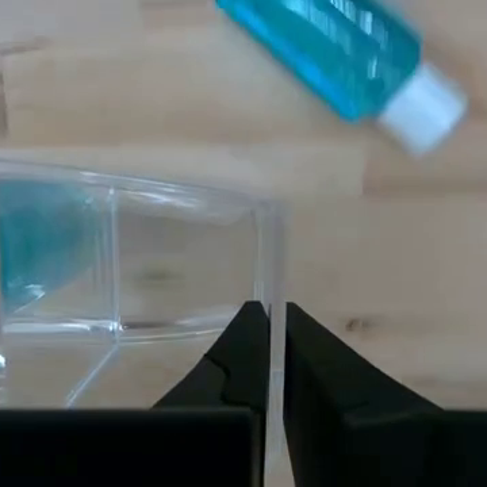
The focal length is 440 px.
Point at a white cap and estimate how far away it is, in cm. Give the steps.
Position in the image: (425, 108)
Opposite edges: (400, 91), (450, 132)
Apparent span = sqrt((450 - 400)^2 + (132 - 91)^2) = 65 px
True span: about 2.1 cm
Depth = focal length * true span / apparent span = 440 * 2.1 / 65 = 14.2 cm
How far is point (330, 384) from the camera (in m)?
0.065
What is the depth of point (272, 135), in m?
0.169
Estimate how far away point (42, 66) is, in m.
0.181
